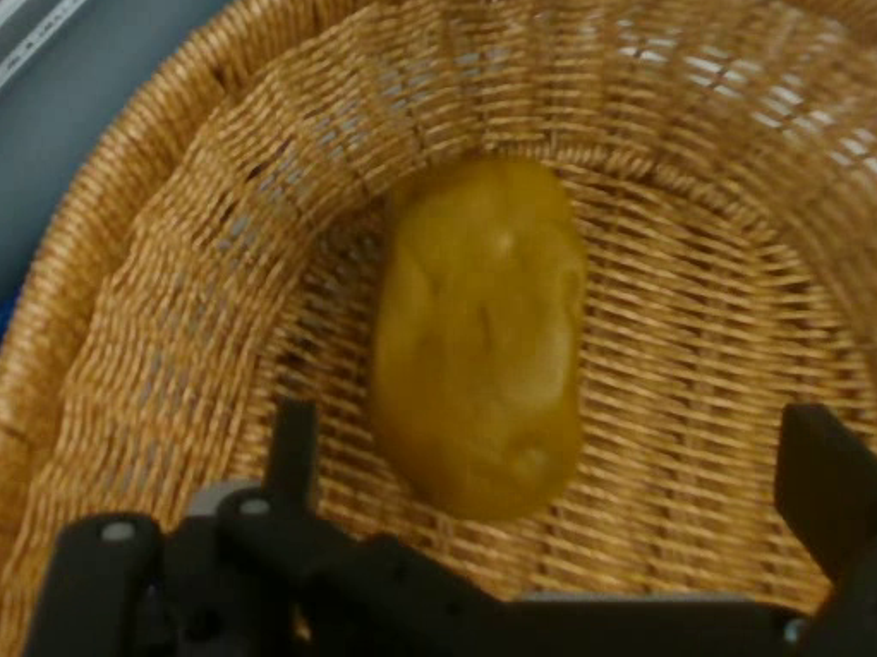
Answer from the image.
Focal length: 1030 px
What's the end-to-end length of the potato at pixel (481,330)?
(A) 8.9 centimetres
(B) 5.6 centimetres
A
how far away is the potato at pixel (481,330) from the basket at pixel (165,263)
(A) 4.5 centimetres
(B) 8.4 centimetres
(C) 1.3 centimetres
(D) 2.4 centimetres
B
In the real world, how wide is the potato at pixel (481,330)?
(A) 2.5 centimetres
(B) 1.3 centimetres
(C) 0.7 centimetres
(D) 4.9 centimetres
D
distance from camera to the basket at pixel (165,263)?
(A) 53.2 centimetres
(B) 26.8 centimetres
B
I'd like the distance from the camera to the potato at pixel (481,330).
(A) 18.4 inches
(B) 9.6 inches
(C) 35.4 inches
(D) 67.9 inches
B
